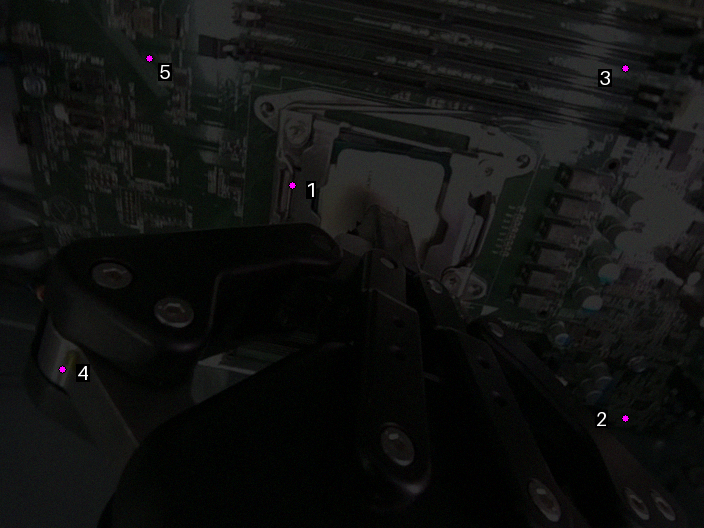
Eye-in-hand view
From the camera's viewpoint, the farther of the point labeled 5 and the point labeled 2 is the point labeled 2.
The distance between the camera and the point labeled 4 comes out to 7.3 centimetres.
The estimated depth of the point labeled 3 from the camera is 13.9 centimetres.
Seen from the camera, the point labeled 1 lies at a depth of 16.4 centimetres.
